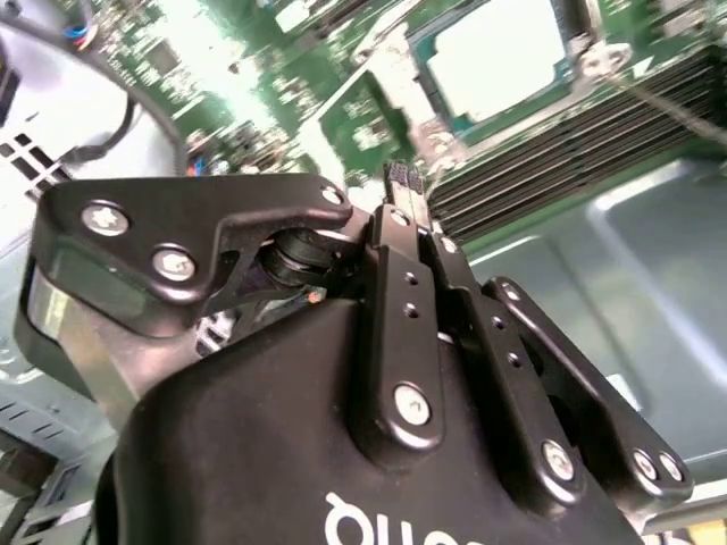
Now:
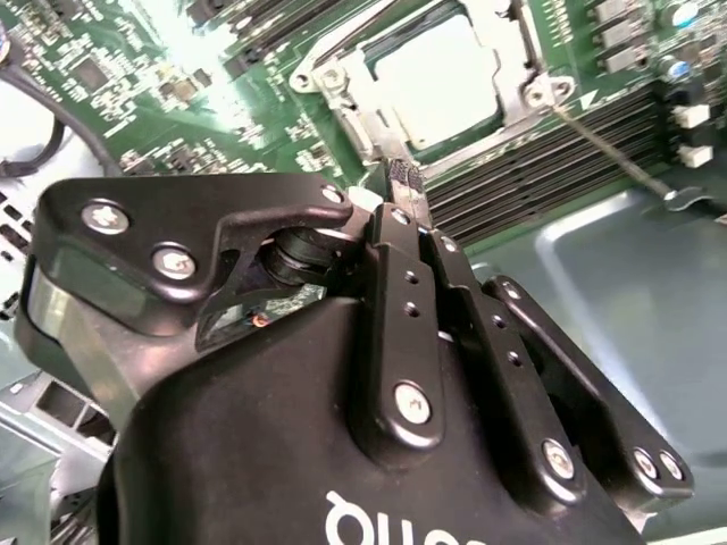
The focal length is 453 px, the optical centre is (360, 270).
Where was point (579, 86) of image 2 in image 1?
[634, 54]
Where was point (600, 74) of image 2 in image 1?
[655, 40]
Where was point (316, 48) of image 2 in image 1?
[379, 23]
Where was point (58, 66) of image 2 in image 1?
[134, 50]
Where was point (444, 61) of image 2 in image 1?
[503, 33]
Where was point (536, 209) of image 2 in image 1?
[588, 180]
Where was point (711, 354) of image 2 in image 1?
out of view
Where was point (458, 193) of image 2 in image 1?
[511, 165]
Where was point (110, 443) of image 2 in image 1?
hidden
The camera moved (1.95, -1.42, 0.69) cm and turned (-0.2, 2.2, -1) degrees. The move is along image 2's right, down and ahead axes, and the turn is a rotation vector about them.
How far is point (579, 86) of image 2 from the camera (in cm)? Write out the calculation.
Match in image 1: (634, 54)
Lens distortion: small
With the camera's turn undone = (634, 54) rotated by (0.2, -2.2, 1) degrees = (615, 61)
Shift in x = 615 − 579 = 36 px
Pixels from centre = 615 − 360 = 255 px
Depth = (focal length × move right − pixels from centre × move ahead) ÷ shift = (453 × 1.95 − 255 × 0.69) ÷ 36 = (883.35 − 175.95) ÷ 36 = 707.4 ÷ 36 = 19.6 cm
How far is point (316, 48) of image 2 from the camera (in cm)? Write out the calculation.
Match in image 1: (379, 23)
Lens distortion: small
With the camera's turn undone = (379, 23) rotated by (0.2, -2.2, 1) degrees = (366, 21)
Shift in x = 366 − 316 = 50 px
Pixels from centre = 366 − 360 = 6 px
Depth = (focal length × move right − pixels from centre × move ahead) ÷ shift = (453 × 1.95 − 6 × 0.69) ÷ 50 = (883.35 − 4.14) ÷ 50 = 879.21 ÷ 50 = 17.6 cm
